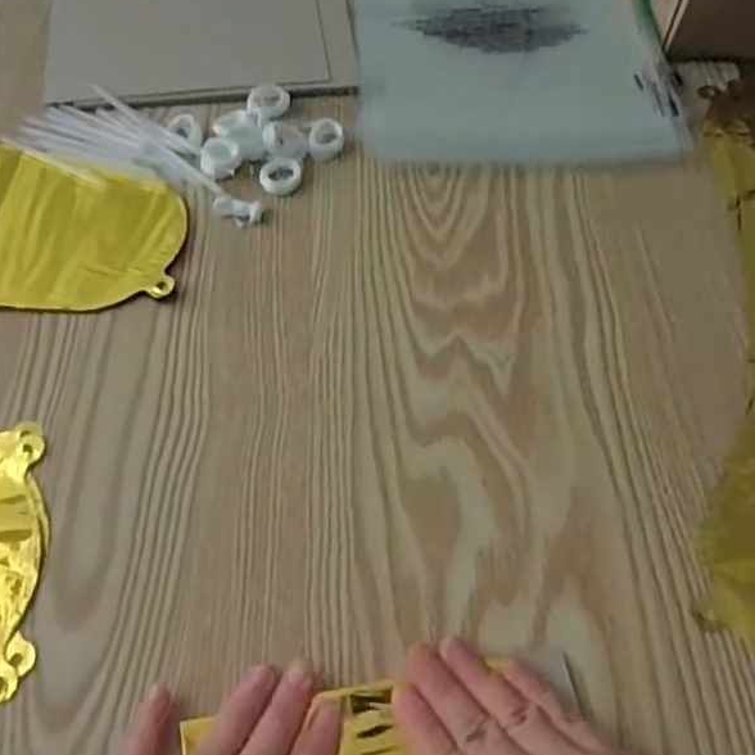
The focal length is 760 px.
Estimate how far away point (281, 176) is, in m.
0.47
